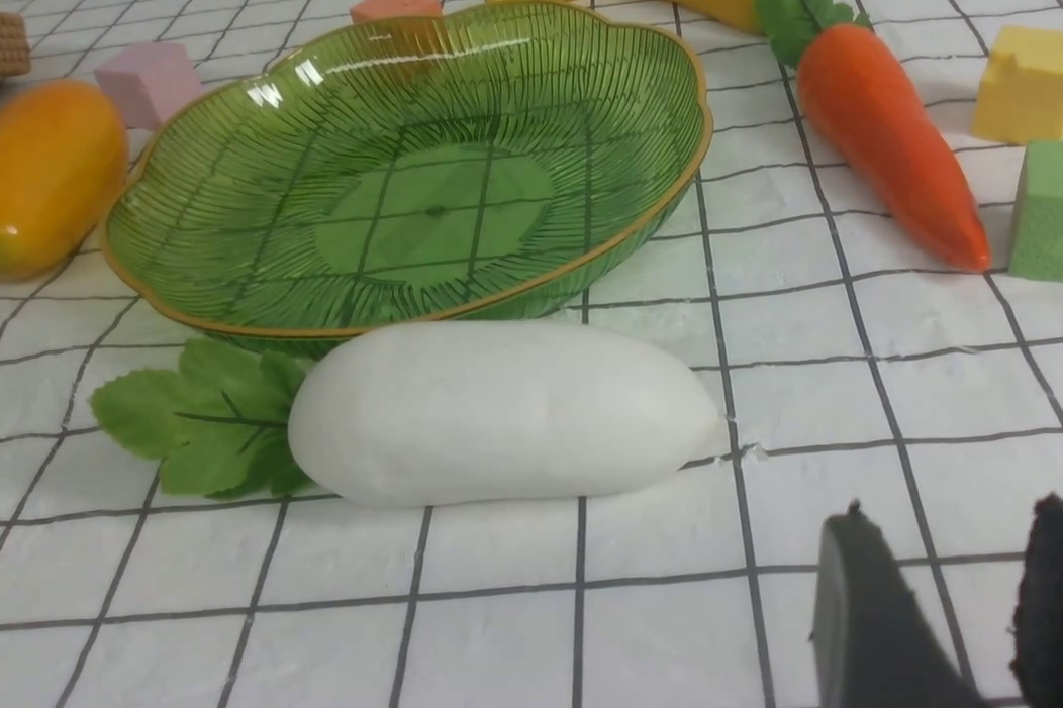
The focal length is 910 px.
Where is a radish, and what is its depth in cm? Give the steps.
Pixel: (455, 411)
Edges: (289, 422), (709, 396)
Size in pixels = sqrt((709 - 289)^2 + (422 - 396)^2) = 421 px
True size: about 12.4 cm
Distance from the camera = focal length * true size / size in pixels = 910 * 12.4 / 421 = 26.8 cm
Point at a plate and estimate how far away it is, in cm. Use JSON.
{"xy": [414, 179], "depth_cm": 42.9}
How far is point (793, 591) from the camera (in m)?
0.24
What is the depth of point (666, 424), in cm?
26.0
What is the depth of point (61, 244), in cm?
40.3
